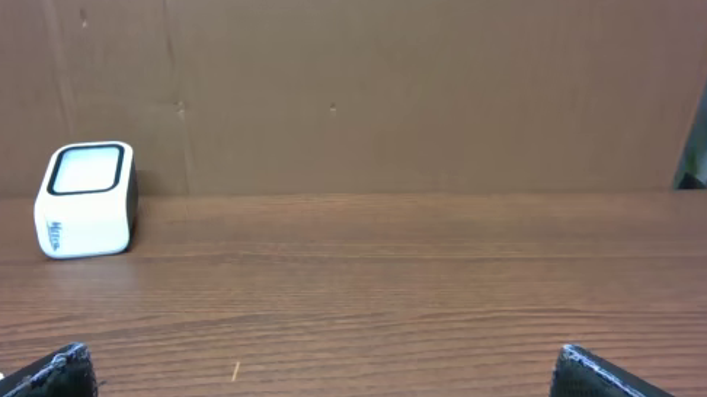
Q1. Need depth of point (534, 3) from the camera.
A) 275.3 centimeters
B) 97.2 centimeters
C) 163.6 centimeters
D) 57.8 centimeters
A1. D)

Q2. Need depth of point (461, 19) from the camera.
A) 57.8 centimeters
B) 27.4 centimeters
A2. A)

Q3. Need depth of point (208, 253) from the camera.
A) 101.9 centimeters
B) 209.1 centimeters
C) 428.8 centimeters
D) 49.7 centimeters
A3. D)

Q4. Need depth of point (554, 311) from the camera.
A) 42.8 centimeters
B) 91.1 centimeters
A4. A)

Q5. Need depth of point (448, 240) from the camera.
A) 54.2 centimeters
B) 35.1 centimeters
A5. A)

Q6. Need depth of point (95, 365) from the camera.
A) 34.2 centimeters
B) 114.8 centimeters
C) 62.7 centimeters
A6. A)

